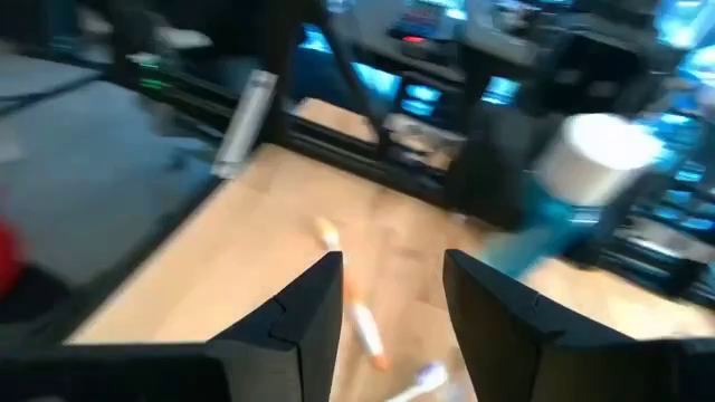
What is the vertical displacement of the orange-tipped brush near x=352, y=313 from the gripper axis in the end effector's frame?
Down by 185 mm.
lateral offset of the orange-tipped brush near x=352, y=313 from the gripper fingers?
Left by 24 mm.
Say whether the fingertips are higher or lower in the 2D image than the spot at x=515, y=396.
Higher.
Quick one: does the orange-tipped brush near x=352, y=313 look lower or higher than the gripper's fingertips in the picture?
Lower.
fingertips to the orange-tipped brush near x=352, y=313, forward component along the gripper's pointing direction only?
About 212 mm.
